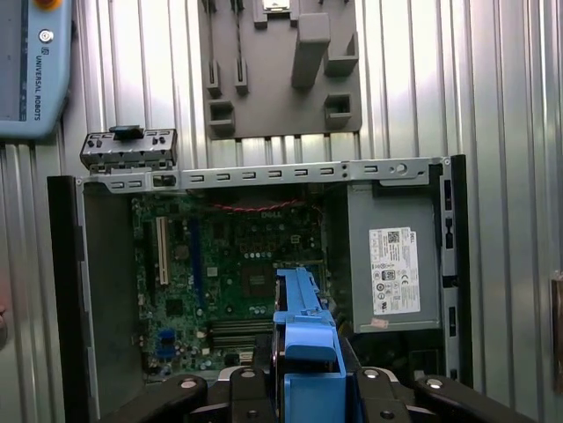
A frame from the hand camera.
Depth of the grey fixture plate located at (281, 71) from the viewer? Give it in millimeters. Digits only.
457
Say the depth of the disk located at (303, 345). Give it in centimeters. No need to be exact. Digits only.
12
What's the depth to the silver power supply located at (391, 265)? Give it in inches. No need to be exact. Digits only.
12
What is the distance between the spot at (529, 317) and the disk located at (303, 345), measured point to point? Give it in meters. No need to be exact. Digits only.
0.50
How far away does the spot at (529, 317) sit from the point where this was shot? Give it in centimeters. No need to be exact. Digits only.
48
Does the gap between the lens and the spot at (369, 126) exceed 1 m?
nope
